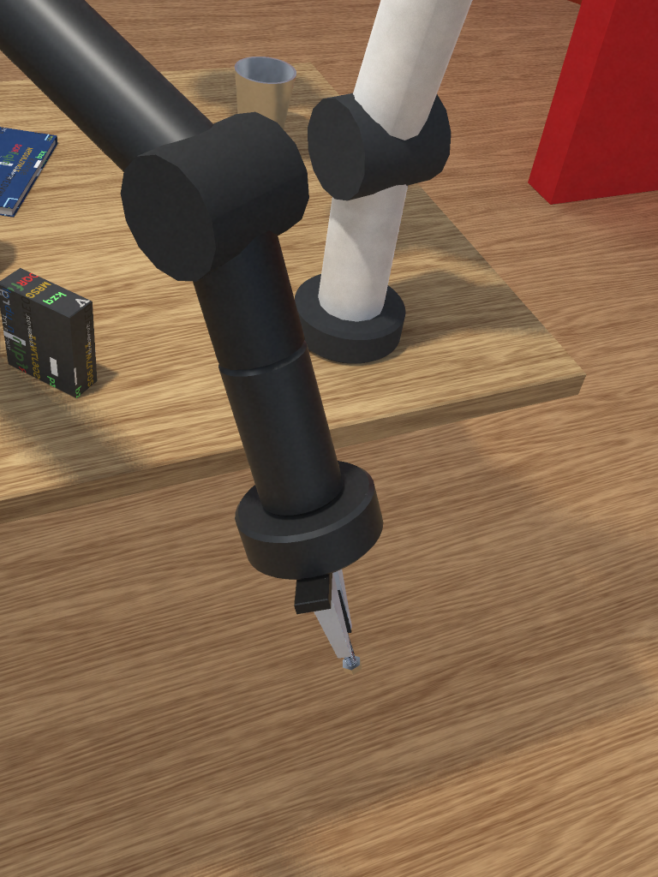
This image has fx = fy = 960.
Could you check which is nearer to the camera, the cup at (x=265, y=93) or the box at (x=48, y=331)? The box.
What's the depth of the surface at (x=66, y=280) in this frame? 91.3 cm.
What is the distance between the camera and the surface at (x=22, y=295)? 75.4 cm.
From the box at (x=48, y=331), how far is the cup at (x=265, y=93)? 46.5 cm.
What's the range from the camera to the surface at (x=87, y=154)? 108.2 cm.
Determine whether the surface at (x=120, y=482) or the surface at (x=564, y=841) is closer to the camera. The surface at (x=120, y=482).
